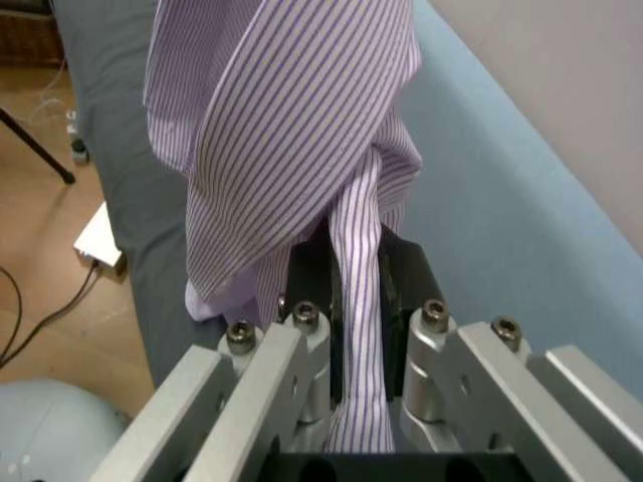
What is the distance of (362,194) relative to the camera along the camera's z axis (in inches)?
4.76

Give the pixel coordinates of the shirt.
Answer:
(280,99)

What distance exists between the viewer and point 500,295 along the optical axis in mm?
580

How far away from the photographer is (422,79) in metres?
0.626

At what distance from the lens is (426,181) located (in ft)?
2.064

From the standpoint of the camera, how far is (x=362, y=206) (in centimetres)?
11.9
